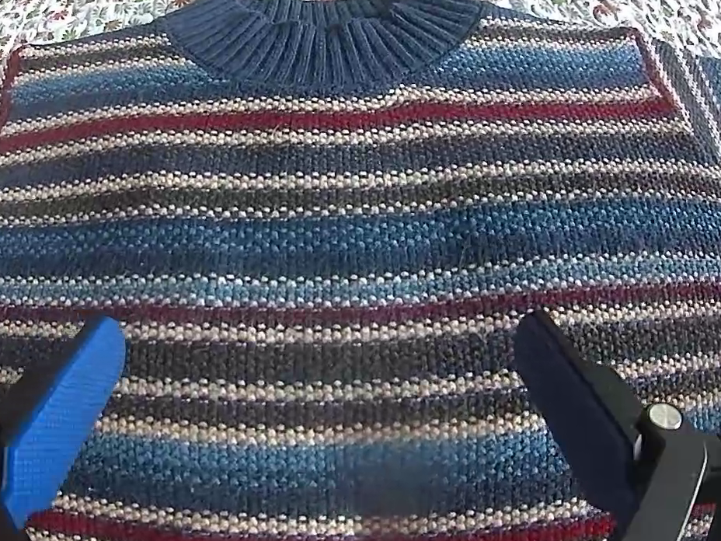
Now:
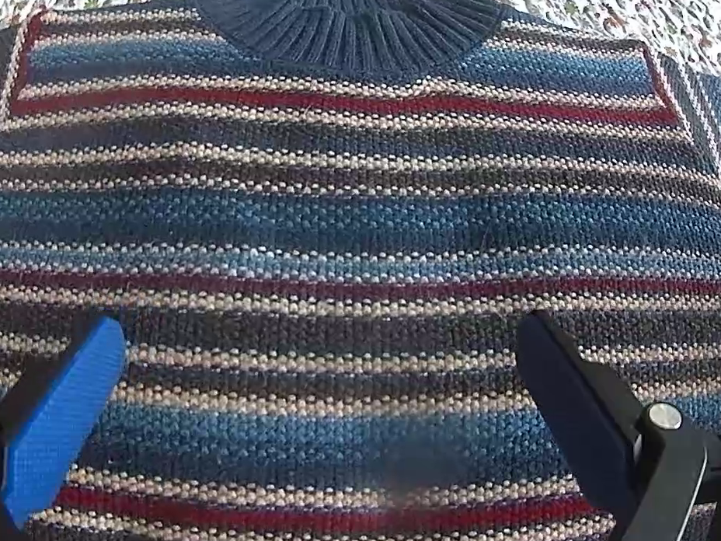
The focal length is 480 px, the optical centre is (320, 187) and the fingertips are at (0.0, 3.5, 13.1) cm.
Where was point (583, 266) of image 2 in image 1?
[572, 277]
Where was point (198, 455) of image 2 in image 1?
[172, 483]
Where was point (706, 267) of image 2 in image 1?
[711, 268]
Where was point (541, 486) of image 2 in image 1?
[528, 513]
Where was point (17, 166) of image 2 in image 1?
[0, 203]
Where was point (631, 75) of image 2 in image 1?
[623, 65]
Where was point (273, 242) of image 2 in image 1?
[241, 270]
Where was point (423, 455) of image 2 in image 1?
[399, 483]
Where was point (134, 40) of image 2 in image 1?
[106, 70]
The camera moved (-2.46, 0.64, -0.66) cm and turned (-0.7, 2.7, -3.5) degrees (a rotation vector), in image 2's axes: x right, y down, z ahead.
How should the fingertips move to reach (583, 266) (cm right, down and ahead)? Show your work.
In image 1: (572, 277)
Lens distortion: too large to triangulate
Depth by eye ~ 19.9 cm
Right of the camera ~ 12.4 cm
Down from the camera ~ 3.7 cm
Offset = (right, down, depth) - fingertips = (12.4, 3.7, 19.9) - (0.0, 3.5, 13.1) = (12.4, 0.2, 6.8) cm
Between the fingers? no
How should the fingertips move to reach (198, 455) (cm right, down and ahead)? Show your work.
In image 1: (172, 483)
Lens distortion: too large to triangulate
Depth by eye ~ 15.8 cm
Right of the camera ~ -4.7 cm
Down from the camera ~ 10.3 cm
Offset = (right, down, depth) - fingertips = (-4.7, 10.3, 15.8) - (0.0, 3.5, 13.1) = (-4.7, 6.8, 2.7) cm
Between the fingers? no
